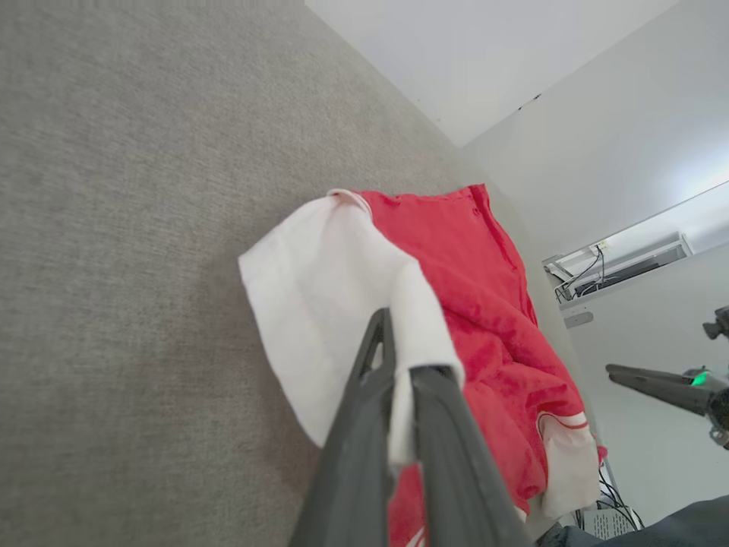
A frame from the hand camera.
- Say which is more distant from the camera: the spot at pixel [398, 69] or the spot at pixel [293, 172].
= spot at pixel [398, 69]
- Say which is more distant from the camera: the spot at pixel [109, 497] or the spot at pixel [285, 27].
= spot at pixel [285, 27]
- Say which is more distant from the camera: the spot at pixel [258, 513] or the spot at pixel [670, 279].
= spot at pixel [670, 279]
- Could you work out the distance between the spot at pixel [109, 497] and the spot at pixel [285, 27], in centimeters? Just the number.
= 26.6
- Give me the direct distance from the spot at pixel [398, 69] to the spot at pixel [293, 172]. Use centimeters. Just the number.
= 49.4
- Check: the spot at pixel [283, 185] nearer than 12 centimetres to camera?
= no
